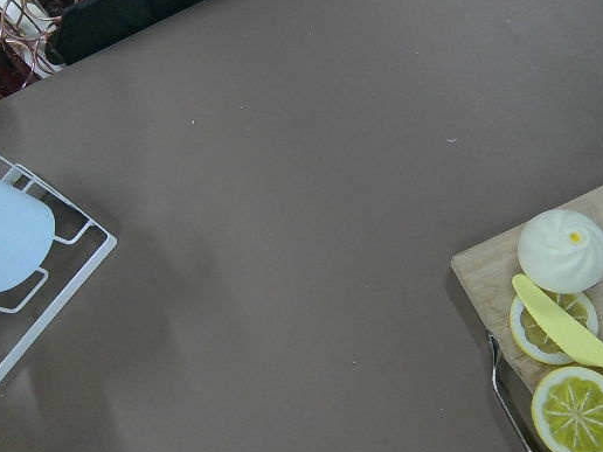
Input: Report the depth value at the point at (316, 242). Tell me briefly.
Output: The point at (316, 242) lies at roughly 44.5cm from the camera.
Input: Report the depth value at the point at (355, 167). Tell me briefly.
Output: The point at (355, 167) lies at roughly 46.3cm from the camera.
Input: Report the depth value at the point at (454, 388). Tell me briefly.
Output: The point at (454, 388) lies at roughly 38.7cm from the camera.
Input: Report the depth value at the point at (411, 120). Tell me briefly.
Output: The point at (411, 120) lies at roughly 47.0cm from the camera.
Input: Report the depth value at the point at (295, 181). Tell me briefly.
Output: The point at (295, 181) lies at roughly 46.8cm from the camera.
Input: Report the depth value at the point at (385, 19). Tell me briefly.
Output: The point at (385, 19) lies at roughly 51.2cm from the camera.
